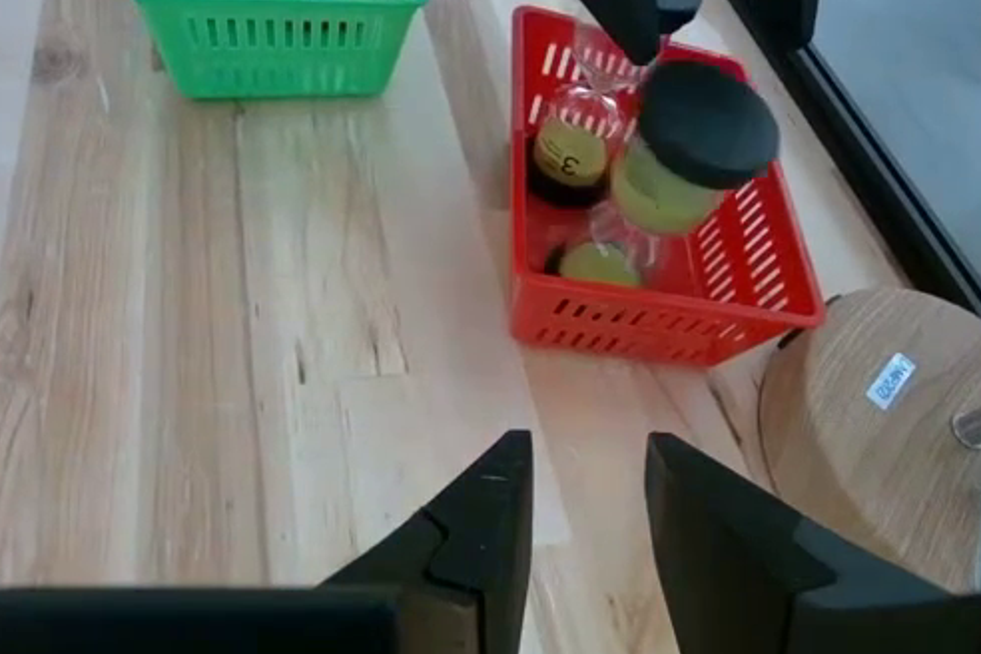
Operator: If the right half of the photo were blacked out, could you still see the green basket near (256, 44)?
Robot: yes
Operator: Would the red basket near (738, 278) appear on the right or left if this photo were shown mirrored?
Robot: left
